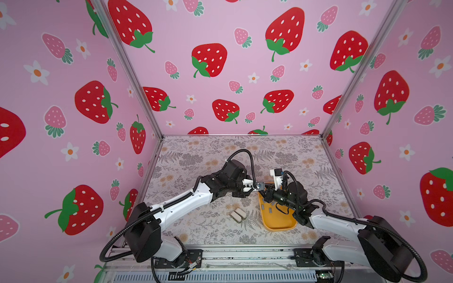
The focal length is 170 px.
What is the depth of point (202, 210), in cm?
89.9
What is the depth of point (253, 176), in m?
0.64
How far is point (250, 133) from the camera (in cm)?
127.1
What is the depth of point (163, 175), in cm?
103.8
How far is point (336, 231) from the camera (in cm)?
54.5
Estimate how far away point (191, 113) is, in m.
1.13
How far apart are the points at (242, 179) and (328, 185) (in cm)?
58.1
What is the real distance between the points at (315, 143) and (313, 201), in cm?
63.7
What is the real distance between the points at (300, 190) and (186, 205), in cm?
41.3
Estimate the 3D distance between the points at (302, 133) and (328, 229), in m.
0.84
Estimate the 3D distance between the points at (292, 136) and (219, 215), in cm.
74.8
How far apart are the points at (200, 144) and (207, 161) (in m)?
0.16
